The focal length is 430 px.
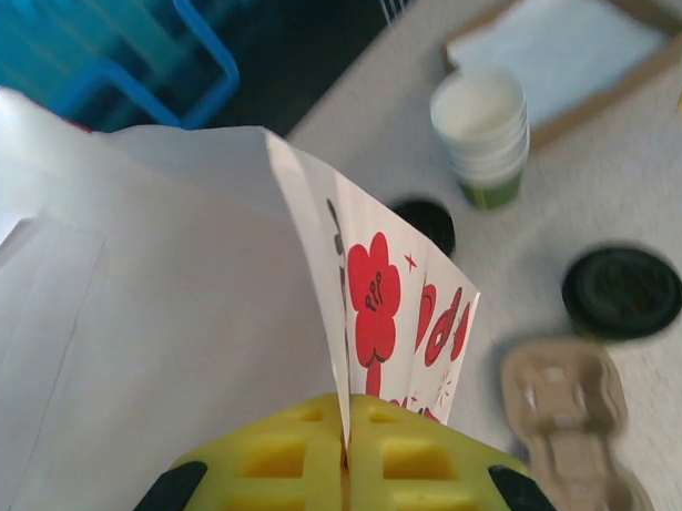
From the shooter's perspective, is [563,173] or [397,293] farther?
[563,173]

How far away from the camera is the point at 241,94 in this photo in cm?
64.2

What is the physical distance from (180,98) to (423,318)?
543 mm

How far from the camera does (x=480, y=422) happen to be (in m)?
0.465

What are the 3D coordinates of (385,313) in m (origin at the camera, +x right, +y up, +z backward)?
(0.013, -0.017, -0.131)

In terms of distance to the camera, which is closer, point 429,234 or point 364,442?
point 364,442

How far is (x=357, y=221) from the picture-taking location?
114mm

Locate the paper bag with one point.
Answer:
(209, 324)

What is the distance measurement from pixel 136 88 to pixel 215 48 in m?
0.118

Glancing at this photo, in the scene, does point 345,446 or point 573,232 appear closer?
point 345,446

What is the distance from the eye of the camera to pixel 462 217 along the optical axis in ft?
1.849

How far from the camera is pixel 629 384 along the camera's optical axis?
0.427m

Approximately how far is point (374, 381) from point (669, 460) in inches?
16.83

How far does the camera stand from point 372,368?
0.121 metres

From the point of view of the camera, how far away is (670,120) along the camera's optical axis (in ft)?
1.668

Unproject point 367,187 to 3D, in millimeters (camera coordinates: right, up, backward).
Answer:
(39, 100, -639)

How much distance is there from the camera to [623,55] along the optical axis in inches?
21.29

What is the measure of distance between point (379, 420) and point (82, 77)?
572mm
